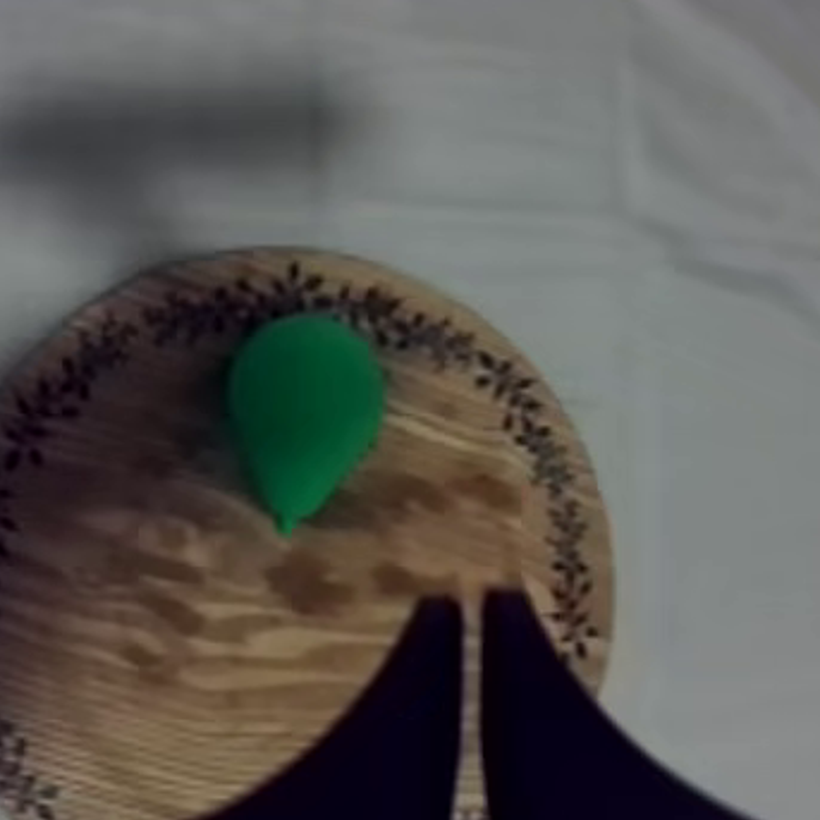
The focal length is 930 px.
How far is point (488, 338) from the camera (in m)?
0.42
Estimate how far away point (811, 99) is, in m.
0.52
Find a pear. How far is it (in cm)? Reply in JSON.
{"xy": [304, 410], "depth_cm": 33.5}
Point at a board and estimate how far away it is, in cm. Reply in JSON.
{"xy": [158, 651], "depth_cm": 35.5}
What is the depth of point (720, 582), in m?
0.48
